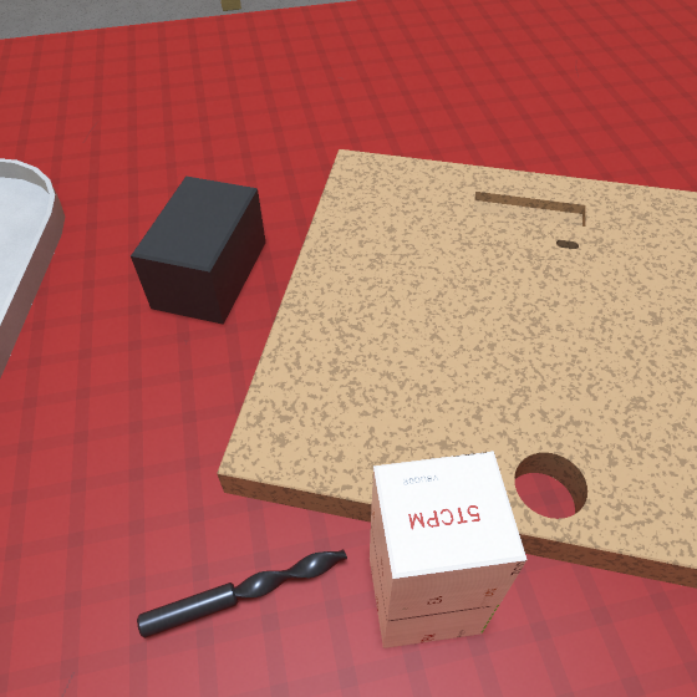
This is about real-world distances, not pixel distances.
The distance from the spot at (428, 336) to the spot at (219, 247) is 8 cm.
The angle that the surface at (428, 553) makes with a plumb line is 90°.
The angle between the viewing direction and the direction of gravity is 38°.
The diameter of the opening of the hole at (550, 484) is 2 cm.
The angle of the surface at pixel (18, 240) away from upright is 90°.
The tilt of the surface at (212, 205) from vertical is 90°.
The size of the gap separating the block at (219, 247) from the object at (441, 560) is 11 cm.
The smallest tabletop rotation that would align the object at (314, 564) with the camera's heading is 71°.
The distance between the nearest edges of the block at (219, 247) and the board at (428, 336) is 2 cm.
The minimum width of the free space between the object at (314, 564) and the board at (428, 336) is 1 cm.
